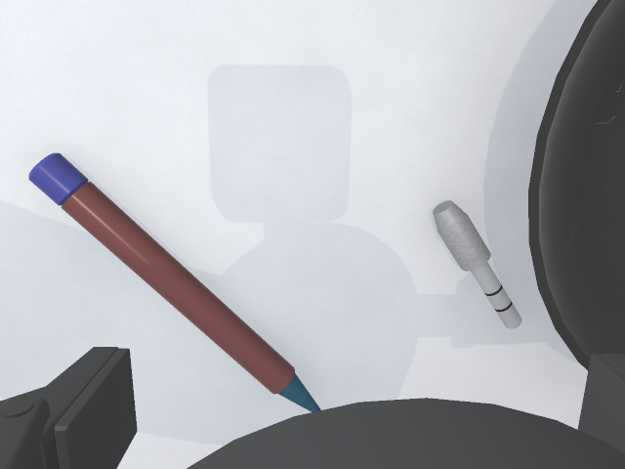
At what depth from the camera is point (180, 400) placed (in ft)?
0.57

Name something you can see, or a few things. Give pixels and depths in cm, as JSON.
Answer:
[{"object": "marker", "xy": [167, 277], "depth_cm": 14.9}, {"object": "plug", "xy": [474, 258], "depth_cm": 15.6}]

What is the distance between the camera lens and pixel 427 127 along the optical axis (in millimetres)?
154

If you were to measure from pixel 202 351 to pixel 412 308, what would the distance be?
3.03 inches

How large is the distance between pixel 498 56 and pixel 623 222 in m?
0.07

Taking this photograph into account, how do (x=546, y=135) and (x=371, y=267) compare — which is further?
(x=371, y=267)

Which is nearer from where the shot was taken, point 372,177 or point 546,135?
point 546,135

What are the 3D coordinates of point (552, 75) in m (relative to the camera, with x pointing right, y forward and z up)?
(0.077, 0.152, 0.051)

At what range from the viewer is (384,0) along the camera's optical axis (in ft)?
0.47

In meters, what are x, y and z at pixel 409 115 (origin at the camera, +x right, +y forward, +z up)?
(0.031, 0.152, 0.038)

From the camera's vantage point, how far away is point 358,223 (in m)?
0.16

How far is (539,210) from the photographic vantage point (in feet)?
0.43

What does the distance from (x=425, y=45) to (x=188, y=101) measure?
75 mm

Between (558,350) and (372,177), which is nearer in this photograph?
(372,177)

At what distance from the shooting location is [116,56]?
140mm

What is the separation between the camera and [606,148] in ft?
0.51

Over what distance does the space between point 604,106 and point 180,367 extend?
167 mm

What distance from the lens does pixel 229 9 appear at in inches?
5.48
